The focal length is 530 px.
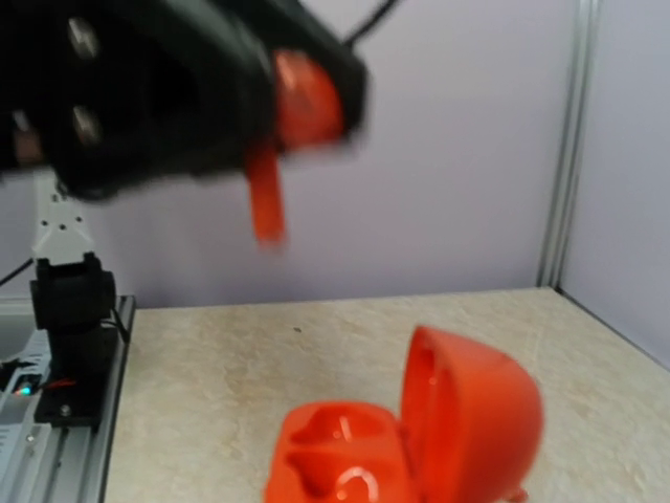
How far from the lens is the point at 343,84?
3.81 inches

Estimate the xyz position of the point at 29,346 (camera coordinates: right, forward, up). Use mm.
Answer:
(-386, 628, -122)

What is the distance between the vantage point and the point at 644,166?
74.1 centimetres

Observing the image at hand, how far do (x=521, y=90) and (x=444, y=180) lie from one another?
0.203 metres

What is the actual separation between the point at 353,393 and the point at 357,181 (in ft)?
1.165

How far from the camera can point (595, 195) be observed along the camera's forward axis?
85.6 centimetres

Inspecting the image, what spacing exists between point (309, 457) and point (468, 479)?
0.026 meters

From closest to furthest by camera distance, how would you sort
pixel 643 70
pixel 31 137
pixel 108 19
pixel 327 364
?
pixel 108 19, pixel 31 137, pixel 327 364, pixel 643 70

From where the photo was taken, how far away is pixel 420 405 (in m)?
0.085

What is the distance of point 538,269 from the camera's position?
979mm

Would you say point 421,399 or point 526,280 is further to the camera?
point 526,280

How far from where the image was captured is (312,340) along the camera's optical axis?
0.705 m

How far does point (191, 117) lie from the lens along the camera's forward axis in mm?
97

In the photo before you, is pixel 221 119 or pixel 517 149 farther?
pixel 517 149

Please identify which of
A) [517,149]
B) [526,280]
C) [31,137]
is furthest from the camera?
[526,280]

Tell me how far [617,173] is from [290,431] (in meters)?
0.871

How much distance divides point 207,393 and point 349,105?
0.528 m

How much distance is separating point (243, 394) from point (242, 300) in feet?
0.933

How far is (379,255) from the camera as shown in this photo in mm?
878

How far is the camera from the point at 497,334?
0.745 meters

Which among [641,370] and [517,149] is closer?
[641,370]

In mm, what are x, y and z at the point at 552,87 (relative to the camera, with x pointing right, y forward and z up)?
(382, 856, 282)

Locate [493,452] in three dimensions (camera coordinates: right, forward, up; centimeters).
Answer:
(2.2, 6.9, -2.7)
